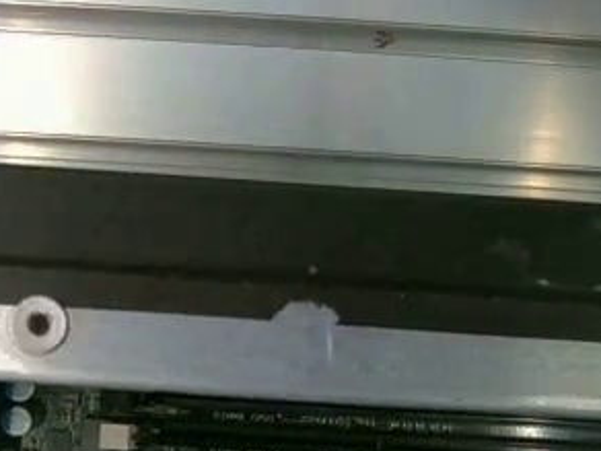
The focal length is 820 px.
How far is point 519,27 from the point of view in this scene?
0.263 metres

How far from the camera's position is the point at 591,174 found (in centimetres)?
26.3

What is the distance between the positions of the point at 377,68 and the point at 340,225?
0.640 feet

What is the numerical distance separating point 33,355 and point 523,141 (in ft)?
0.713

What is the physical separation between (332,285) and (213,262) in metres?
0.011

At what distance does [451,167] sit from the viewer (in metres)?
0.259

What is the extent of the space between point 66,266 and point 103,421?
0.465ft

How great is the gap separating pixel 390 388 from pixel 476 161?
0.196 meters

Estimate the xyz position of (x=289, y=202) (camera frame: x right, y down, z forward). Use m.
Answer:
(-0.001, -0.002, 0.072)

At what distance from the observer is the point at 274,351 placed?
70 mm

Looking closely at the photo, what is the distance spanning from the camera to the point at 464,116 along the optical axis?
0.261 m

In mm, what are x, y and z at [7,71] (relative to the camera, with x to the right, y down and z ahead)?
(-90, -47, 246)

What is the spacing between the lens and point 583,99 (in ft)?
0.869

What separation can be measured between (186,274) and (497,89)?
21.0 centimetres

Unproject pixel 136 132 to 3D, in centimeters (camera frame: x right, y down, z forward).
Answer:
(-5.0, -2.8, 24.9)

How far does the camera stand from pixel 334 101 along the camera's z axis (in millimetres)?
258

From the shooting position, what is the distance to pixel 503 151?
0.261 metres

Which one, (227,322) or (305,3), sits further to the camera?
(305,3)

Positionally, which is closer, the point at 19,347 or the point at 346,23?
the point at 19,347

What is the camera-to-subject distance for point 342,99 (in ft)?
0.847
